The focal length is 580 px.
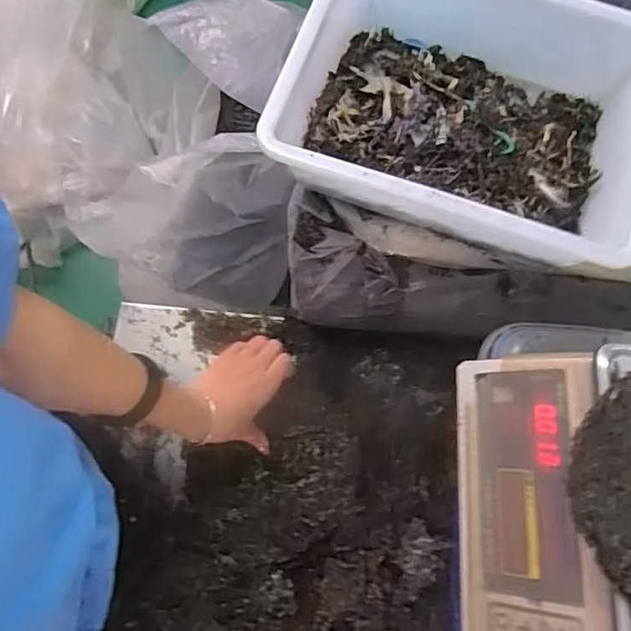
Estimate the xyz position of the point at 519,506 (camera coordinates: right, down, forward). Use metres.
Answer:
(0.173, 0.158, 0.504)

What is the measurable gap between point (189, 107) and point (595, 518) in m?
1.046

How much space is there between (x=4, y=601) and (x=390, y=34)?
0.611 m

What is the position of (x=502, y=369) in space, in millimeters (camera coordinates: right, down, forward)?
(170, 47, 532)

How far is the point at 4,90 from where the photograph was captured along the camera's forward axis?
127.3 centimetres

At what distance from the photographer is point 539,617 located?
0.477 meters

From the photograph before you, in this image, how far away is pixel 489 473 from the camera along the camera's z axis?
0.522m

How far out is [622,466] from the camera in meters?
0.431

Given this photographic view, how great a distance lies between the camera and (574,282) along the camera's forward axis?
0.611 metres

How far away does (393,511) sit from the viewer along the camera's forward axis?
0.660 meters

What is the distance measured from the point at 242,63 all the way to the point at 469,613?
776 millimetres

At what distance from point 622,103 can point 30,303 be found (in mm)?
589

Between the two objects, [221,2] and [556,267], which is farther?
[221,2]

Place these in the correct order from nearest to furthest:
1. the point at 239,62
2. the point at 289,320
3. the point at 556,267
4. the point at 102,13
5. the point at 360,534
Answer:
1. the point at 556,267
2. the point at 360,534
3. the point at 289,320
4. the point at 239,62
5. the point at 102,13

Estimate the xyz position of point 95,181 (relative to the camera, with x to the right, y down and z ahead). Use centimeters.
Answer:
(-50.7, -31.3, 132.1)

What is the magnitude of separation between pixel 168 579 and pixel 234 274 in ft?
1.445

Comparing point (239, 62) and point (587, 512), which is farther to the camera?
point (239, 62)

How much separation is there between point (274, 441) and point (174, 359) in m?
0.171

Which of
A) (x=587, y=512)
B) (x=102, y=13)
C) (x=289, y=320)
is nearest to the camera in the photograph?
(x=587, y=512)

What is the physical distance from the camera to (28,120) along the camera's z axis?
4.168 ft

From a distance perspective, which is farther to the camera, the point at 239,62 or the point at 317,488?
the point at 239,62

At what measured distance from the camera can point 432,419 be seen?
0.682m

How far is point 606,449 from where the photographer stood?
1.422ft
